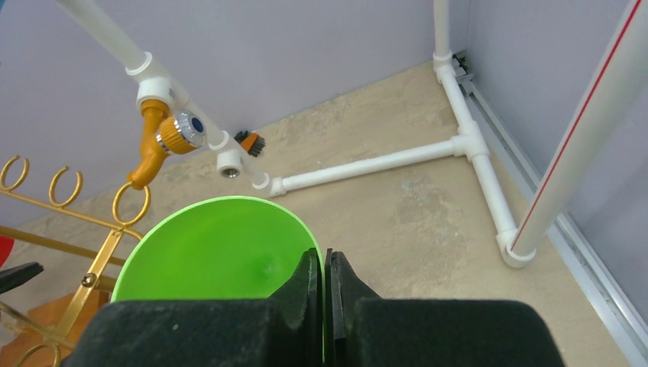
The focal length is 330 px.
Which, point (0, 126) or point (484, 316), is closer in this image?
point (484, 316)

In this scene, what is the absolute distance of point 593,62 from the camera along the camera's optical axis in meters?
0.329

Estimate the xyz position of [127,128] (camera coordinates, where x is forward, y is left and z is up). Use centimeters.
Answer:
(64.8, 40.0, 11.7)

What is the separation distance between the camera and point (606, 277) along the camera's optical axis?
0.432m

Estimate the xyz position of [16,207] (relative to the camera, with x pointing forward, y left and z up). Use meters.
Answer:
(0.756, 0.723, -0.045)

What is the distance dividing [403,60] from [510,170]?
0.294m

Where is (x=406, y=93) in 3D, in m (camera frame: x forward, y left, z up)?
(0.647, -0.150, 0.184)

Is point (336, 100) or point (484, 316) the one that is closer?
point (484, 316)

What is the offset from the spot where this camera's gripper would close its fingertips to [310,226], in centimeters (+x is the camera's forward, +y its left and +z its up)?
(42.4, 3.2, -4.0)

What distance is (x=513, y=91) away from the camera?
510mm

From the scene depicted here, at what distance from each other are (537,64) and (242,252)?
0.446 meters

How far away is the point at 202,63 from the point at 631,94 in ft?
1.896

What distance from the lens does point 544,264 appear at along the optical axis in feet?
1.450

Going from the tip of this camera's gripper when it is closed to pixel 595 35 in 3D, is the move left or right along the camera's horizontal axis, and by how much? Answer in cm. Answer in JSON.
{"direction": "right", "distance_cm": 25.6}

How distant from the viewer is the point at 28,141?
62.1 cm

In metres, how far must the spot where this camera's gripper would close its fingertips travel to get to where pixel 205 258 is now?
0.055

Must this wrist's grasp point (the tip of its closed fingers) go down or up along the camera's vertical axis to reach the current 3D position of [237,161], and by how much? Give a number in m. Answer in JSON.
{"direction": "up", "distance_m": 0.065}

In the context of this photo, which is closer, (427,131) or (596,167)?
(596,167)

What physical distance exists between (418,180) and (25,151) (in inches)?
29.39

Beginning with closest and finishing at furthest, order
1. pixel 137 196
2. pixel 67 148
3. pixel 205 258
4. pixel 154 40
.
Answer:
pixel 205 258, pixel 154 40, pixel 67 148, pixel 137 196

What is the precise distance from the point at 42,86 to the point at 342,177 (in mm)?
521

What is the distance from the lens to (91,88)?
0.563 m

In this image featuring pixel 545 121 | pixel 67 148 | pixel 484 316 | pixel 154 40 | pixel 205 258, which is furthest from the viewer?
pixel 67 148

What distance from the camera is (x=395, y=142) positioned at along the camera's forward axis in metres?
0.603

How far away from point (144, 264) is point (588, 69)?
16.80 inches

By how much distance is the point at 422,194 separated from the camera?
540mm

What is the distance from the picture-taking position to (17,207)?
757 millimetres
